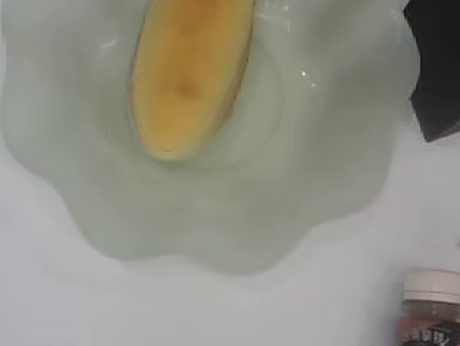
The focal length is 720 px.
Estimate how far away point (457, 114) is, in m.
0.382
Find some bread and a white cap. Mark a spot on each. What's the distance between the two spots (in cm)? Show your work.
Bread: pixel (193, 49), depth ≈ 36.2 cm
White cap: pixel (425, 284), depth ≈ 38.4 cm
Gap in the image plane ≈ 17.0 cm
Depth gap = 38.4 - 36.2 = 2.2 cm
Distance = √(gap in the image plane² + depth gap²) = √(17.0² + 2.2²) = 17.1 cm
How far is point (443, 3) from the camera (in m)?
0.354
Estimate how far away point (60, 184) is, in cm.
36.6
